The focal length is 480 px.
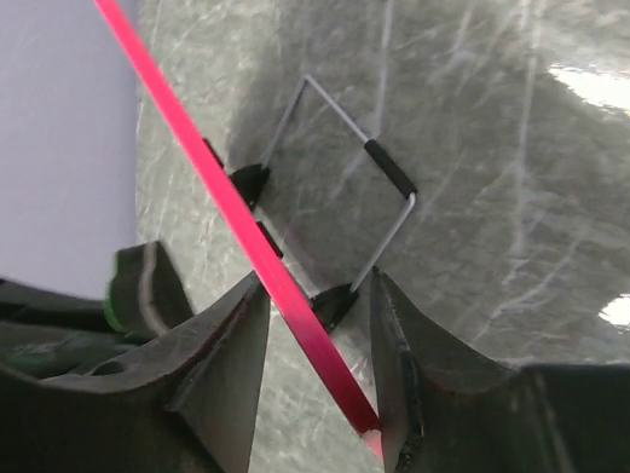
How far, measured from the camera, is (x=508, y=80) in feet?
0.840

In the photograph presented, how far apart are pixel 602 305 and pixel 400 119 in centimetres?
16.8

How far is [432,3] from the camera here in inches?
11.28

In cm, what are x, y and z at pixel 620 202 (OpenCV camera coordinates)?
(14.9, -1.6, 22.2)

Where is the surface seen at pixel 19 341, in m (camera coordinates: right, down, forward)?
(-0.113, 0.040, 0.187)

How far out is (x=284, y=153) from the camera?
1.402ft

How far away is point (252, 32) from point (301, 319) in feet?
1.304

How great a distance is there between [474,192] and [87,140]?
0.603 metres

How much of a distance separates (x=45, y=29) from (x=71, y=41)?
3.2 cm

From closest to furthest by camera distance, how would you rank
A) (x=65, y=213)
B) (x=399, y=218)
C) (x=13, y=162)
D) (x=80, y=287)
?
1. (x=399, y=218)
2. (x=13, y=162)
3. (x=65, y=213)
4. (x=80, y=287)

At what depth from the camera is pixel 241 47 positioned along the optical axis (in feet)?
1.503

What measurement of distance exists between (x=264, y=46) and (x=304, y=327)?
379mm

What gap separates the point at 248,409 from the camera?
4.57 inches

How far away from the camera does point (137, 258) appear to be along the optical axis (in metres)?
0.191

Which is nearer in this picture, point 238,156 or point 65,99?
point 238,156

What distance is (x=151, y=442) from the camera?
5.8 centimetres

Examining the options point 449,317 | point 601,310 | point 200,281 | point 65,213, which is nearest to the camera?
point 601,310

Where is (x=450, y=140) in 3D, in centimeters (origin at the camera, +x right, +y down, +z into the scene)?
(8.5, -6.0, 29.1)

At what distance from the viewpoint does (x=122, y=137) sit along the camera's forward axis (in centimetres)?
72.2

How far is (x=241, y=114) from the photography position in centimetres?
47.5

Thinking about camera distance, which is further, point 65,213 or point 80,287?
point 80,287

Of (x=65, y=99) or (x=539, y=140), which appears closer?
(x=539, y=140)

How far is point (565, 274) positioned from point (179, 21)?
0.498 m
